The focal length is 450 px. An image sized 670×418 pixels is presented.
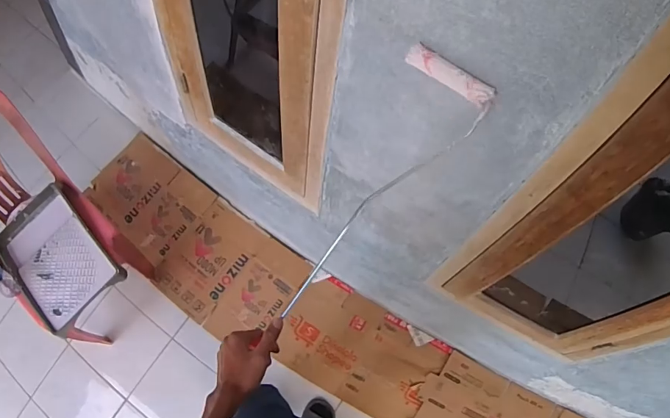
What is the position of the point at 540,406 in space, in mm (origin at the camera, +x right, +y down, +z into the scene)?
(750, 790, 1489)

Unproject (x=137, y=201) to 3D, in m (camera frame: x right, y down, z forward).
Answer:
(-0.789, -0.008, 1.689)

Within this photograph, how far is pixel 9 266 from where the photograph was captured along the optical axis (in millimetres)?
1086

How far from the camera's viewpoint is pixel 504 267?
2.792 ft

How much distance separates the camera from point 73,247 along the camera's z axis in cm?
116.7

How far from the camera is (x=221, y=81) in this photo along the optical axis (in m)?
2.097

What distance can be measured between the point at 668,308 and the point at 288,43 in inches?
31.89

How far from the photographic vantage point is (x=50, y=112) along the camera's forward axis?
1.853 m

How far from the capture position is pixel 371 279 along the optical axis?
141.5 centimetres

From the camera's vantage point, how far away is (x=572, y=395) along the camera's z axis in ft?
4.382

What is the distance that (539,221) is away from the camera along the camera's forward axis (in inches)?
26.57

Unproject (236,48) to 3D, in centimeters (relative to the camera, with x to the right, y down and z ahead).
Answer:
(-43.5, -67.1, 181.9)

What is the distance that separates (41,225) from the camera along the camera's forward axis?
3.872 feet

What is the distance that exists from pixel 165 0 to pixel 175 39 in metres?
0.120

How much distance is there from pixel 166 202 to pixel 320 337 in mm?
775

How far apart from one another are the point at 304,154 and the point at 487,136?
48.9cm
